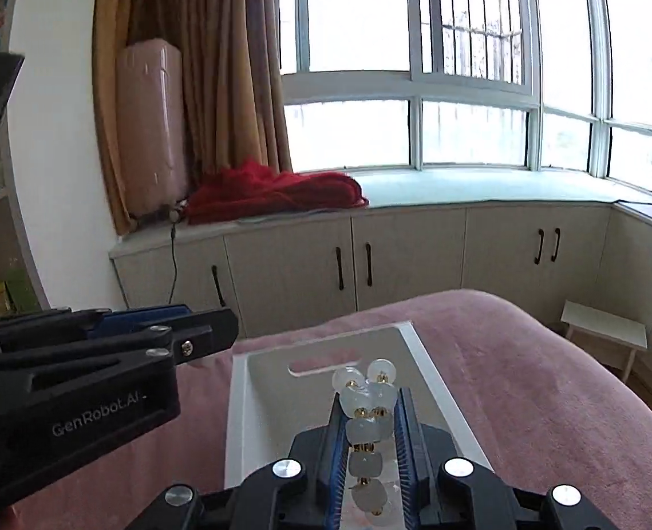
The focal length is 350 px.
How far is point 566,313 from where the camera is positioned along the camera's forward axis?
1.046 meters

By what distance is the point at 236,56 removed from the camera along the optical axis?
41.44 inches

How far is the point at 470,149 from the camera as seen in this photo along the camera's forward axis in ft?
5.163

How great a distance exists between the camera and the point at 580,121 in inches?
60.44

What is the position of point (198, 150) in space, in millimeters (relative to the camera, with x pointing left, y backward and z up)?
(463, -1169, 419)

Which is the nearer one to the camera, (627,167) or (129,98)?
(129,98)

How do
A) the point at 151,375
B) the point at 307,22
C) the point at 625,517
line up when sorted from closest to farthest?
1. the point at 151,375
2. the point at 625,517
3. the point at 307,22

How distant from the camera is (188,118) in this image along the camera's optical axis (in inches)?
44.40

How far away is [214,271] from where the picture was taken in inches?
37.77

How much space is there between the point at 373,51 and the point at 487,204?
35.58 inches

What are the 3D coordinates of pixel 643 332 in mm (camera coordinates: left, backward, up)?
(-1122, -858, -201)

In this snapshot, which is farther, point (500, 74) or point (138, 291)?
point (500, 74)

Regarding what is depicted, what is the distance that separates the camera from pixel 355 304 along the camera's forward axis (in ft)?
3.462

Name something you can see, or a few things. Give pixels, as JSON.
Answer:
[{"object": "white bead bracelet", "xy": [367, 428]}]

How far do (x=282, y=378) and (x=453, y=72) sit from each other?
5.286 feet

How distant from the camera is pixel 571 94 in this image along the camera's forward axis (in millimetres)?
1468

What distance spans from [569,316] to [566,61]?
1483 mm

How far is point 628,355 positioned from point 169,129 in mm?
1742
